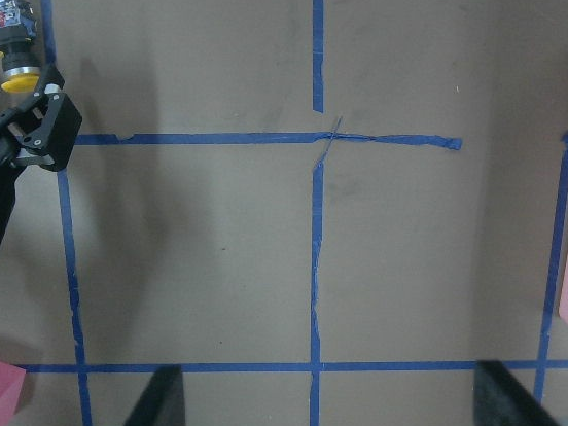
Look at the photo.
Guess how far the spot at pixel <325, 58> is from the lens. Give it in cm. It's roughly 43.0 centimeters from the lens.
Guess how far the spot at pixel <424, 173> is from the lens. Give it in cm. It's roughly 45.3 centimeters from the lens.
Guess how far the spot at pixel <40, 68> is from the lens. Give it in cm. It's roughly 42.2 centimeters from the lens.
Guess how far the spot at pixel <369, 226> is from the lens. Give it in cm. It's roughly 46.4 centimeters from the lens.
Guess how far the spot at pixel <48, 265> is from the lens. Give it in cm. It's roughly 47.6 centimeters from the lens.
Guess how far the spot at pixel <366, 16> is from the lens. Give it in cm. It's roughly 42.2 centimeters from the lens.
